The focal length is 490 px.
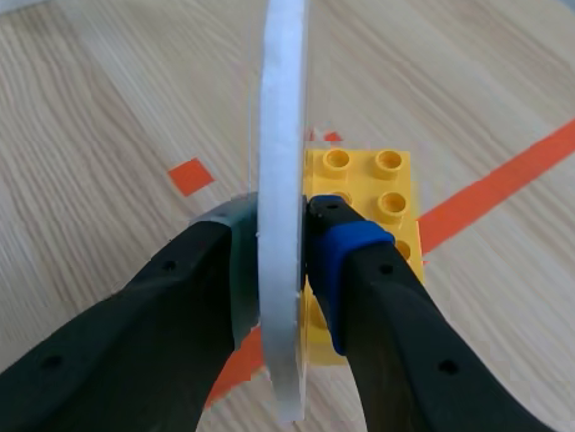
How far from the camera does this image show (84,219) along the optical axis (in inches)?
10.30

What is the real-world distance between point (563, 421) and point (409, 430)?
211mm

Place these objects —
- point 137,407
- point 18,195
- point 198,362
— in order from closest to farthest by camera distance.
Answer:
1. point 137,407
2. point 198,362
3. point 18,195

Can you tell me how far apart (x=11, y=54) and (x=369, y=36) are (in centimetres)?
24.1

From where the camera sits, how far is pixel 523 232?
0.28m

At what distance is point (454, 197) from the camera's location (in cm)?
29.0

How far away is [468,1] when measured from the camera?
402 mm

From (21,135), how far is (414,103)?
0.795 ft

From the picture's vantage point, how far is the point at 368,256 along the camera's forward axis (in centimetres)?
9.4

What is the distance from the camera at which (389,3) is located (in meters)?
0.39

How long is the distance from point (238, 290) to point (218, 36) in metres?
0.28

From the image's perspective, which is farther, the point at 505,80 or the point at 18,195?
the point at 505,80

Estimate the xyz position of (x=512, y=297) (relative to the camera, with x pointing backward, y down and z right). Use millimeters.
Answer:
(-258, 45, 123)

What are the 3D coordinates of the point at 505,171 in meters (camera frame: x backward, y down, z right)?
(-0.305, -0.029, 0.142)

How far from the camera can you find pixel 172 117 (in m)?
0.30

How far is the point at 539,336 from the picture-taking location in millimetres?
247

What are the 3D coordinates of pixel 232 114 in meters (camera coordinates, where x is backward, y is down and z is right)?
(-0.309, -0.064, -0.034)

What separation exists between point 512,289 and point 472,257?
27 millimetres

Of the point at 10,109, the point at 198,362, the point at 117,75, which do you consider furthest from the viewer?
the point at 117,75

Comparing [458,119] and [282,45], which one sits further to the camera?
[458,119]

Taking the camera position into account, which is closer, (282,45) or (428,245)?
(282,45)

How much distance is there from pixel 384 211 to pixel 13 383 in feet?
0.37

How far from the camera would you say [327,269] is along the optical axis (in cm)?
10.2
